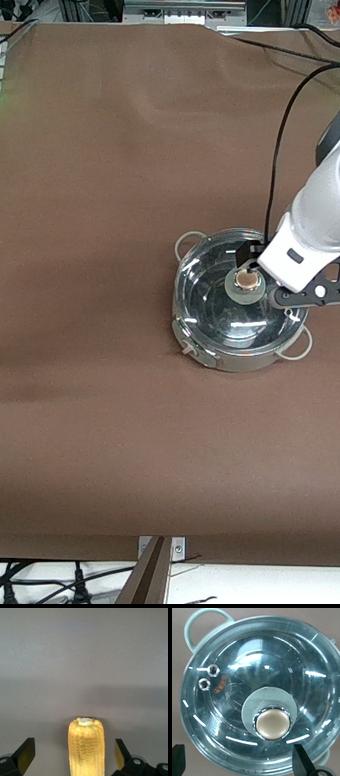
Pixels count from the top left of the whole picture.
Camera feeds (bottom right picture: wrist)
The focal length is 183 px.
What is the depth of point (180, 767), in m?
0.142
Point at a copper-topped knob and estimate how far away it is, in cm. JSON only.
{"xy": [272, 723], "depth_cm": 20.2}
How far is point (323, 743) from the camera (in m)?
0.281
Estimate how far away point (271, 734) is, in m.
0.204
